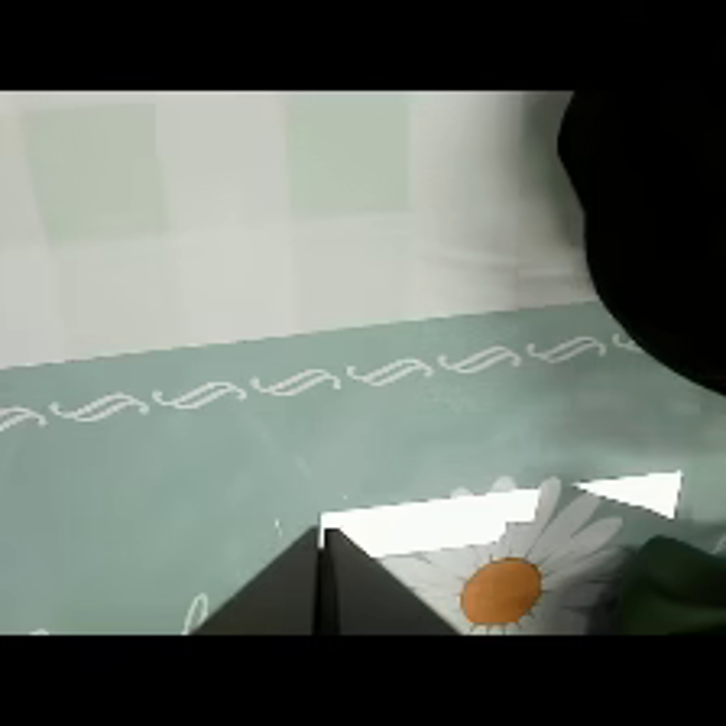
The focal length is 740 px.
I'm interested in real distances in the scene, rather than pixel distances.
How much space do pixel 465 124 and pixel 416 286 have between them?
0.060 metres

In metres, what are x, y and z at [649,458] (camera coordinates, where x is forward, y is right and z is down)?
(0.346, 0.156, 0.026)

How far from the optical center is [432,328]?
11.61 inches

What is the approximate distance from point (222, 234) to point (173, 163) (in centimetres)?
2.9

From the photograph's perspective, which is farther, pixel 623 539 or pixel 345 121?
pixel 623 539

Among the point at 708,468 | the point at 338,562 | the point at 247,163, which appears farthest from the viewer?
the point at 708,468

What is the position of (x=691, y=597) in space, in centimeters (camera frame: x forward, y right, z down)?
(34.3, 17.3, 9.0)

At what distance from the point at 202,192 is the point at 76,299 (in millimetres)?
58

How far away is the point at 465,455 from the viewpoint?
12.75 inches

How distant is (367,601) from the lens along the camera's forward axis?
0.476 ft

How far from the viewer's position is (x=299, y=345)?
0.286 m

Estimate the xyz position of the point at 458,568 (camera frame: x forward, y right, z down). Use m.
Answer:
(0.351, 0.068, 0.078)

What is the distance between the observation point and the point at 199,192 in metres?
0.254

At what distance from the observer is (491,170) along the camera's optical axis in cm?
27.2

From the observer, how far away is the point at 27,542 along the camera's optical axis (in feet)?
0.982

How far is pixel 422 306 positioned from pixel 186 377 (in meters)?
0.096

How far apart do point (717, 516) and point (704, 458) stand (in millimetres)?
39

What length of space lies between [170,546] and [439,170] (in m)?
0.185

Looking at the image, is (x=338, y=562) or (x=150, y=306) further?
(x=150, y=306)

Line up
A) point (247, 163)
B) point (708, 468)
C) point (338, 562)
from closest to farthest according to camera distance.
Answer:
1. point (338, 562)
2. point (247, 163)
3. point (708, 468)

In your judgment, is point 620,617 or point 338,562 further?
point 620,617

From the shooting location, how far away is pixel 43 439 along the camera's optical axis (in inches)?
11.06

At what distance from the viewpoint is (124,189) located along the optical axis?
249 millimetres
